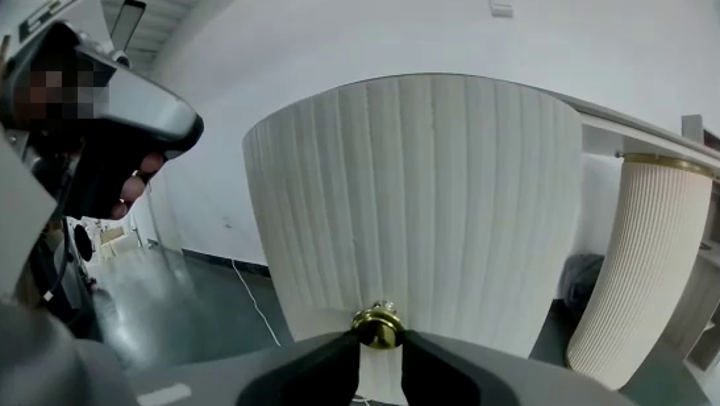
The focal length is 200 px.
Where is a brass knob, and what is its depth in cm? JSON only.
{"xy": [378, 324], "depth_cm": 10.4}
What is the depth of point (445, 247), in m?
0.102
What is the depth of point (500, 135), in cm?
8.6
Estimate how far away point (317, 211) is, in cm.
10.7
